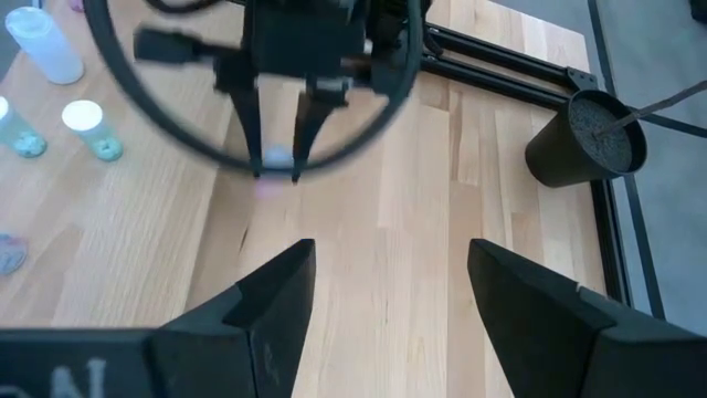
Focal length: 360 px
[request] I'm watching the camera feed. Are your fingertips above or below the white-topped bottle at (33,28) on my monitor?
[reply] below
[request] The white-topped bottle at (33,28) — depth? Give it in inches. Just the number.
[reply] 11.0
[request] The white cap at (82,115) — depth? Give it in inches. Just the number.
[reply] 10.4
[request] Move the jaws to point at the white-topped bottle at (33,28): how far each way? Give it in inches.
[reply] left: 10.6; up: 3.3
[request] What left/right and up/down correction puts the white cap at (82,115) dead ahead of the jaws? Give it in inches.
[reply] left: 8.6; up: 0.8
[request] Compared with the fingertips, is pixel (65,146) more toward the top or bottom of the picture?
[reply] top
